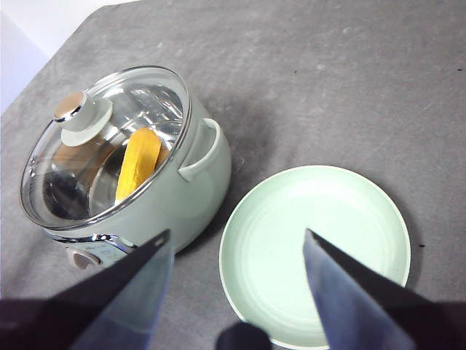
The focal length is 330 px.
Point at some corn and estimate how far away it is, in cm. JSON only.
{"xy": [143, 149], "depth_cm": 44.8}
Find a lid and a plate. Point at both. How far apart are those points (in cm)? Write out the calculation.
Lid: at (71, 169), depth ≈ 47.2 cm
Plate: at (332, 200), depth ≈ 38.7 cm
Gap across the image ≈ 35.1 cm
Depth gap = 47.2 − 38.7 = 8.5 cm
Straight-line distance = √(gap across the image² + depth gap²) = √(35.1² + 8.5²) = 36.1 cm
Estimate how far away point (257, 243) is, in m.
0.395
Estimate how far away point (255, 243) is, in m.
0.397
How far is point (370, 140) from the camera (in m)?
0.417
